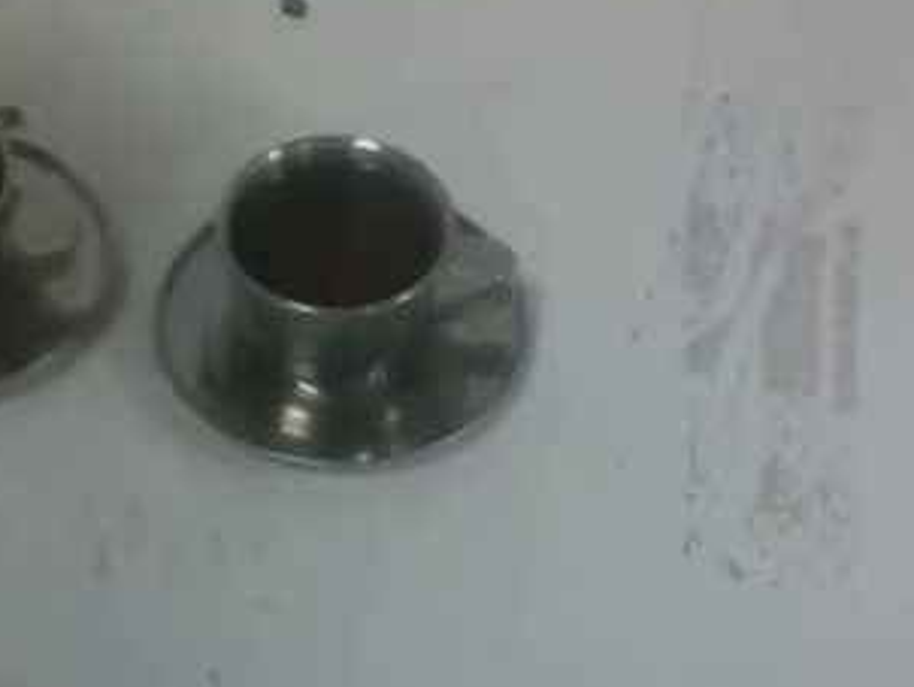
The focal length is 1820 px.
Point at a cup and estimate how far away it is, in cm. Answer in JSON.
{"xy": [352, 261], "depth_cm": 44.9}
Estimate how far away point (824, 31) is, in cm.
54.1
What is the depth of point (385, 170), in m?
0.449
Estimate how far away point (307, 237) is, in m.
0.449
